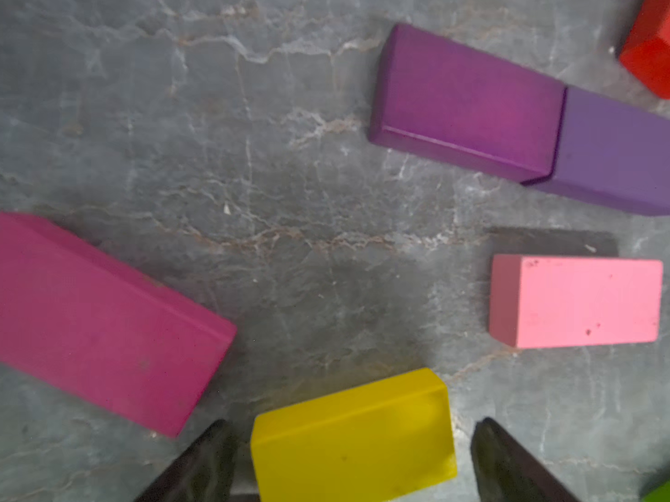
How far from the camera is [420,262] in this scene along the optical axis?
10.6cm

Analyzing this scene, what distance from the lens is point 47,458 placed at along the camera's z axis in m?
0.091

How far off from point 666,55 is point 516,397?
128mm

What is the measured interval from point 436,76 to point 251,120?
0.056 meters

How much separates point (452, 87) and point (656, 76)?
93 millimetres

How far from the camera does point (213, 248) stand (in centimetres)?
9.5

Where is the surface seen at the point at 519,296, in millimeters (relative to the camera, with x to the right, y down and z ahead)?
(60, 14, 96)

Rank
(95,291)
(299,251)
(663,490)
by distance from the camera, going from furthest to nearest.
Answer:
(663,490) → (299,251) → (95,291)

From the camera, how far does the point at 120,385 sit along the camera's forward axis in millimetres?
79

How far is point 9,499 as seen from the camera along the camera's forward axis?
0.089 m

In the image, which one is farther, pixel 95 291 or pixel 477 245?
pixel 477 245

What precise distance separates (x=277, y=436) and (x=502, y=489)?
6.0cm

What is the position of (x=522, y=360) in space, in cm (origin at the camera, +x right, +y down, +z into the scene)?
(7.3, 4.0, 11.4)

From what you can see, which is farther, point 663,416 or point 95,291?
point 663,416

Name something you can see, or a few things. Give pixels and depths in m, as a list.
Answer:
- magenta brick [77, 323]: 0.077 m
- yellow brick [353, 451]: 0.090 m

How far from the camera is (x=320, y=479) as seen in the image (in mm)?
89

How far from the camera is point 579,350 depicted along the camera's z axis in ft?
0.387

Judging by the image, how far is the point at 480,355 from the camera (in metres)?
0.111
